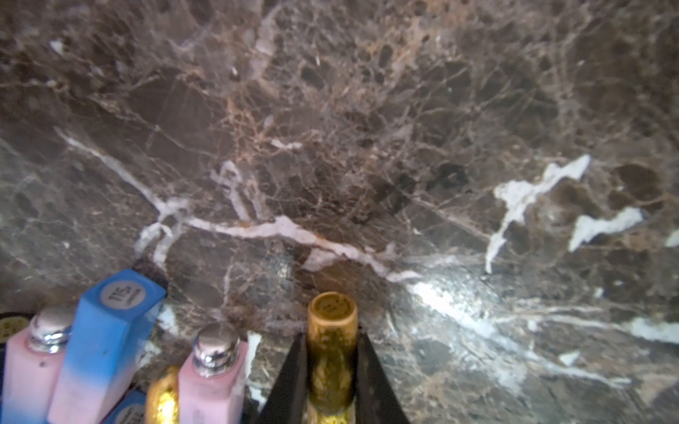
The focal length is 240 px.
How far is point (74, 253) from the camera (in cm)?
10.0
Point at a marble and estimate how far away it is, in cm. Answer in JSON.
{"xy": [272, 152], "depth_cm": 8.1}
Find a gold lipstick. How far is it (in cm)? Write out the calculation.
Location: (333, 311)
Endpoints: (308, 357), (355, 357)
Span in the image = 355 - 308 = 47 px
Real span ≈ 1.6 cm
Depth = focal length × real span / span in the image = 240 × 1.6 / 47 = 8.2 cm
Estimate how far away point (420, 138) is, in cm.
7.6
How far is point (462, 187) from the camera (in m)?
0.078
